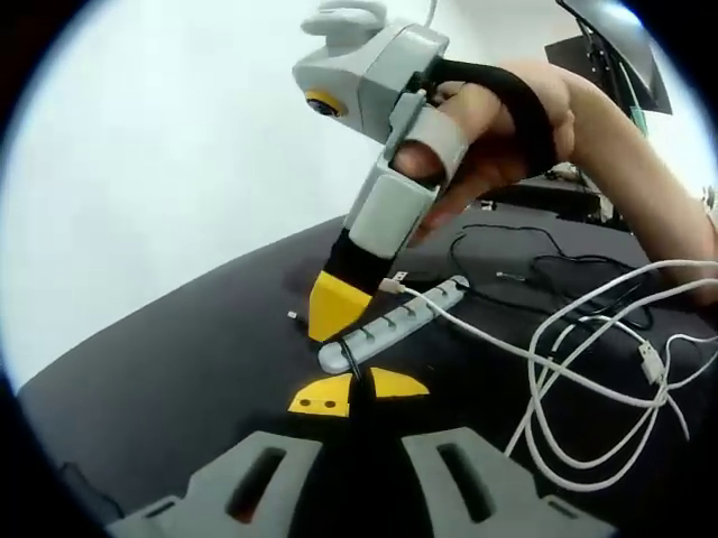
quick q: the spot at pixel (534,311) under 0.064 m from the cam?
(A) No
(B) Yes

(A)

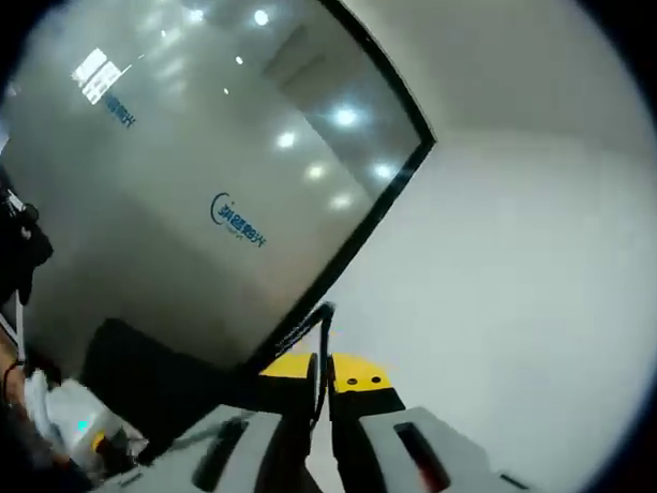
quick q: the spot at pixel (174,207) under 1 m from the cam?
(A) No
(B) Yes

(B)

